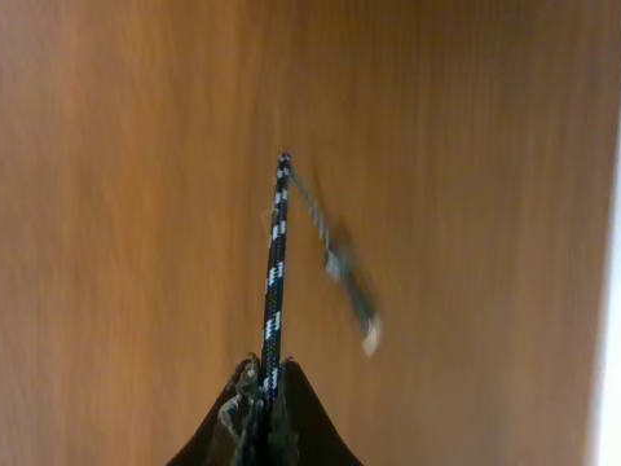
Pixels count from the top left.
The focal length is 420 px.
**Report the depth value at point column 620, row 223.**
I'd say 46.0 centimetres.

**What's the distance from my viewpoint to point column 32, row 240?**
It's 21.3 centimetres away.

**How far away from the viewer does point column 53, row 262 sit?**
That's 21.8 centimetres.

